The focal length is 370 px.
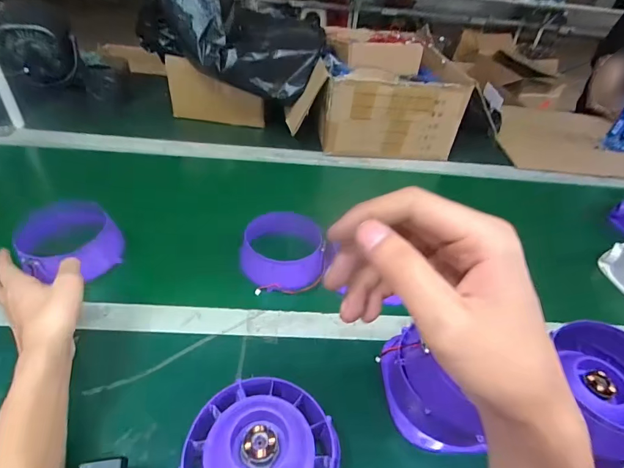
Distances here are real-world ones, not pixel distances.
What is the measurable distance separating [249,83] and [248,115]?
169 mm

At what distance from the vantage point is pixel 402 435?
1.270 feet

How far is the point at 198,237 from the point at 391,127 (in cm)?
68.2

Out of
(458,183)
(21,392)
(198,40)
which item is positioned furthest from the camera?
(458,183)

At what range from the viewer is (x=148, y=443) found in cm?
36.1

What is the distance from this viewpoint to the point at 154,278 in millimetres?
1135

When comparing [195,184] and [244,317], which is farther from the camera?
[195,184]

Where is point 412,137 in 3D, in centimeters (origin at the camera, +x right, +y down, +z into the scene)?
(21.5, -20.7, 79.3)

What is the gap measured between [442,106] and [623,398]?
0.577 meters

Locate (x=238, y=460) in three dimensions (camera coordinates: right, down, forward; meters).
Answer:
(-0.061, 0.188, 0.307)

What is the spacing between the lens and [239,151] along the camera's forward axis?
801 mm

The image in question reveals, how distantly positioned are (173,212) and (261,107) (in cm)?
44.2

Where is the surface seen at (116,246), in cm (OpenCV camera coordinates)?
(-28.0, 1.8, 53.1)

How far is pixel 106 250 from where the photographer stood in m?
0.518

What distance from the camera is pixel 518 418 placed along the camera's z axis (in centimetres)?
16.3

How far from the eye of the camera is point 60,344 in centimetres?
33.4

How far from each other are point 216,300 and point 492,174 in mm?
870

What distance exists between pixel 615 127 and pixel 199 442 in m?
1.157

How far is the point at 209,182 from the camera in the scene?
1091 mm

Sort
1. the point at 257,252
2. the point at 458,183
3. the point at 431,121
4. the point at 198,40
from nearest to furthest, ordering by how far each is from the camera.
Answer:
the point at 257,252 < the point at 198,40 < the point at 431,121 < the point at 458,183

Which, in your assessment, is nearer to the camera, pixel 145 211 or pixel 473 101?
pixel 473 101

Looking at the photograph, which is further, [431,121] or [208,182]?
[208,182]

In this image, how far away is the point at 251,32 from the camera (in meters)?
0.901
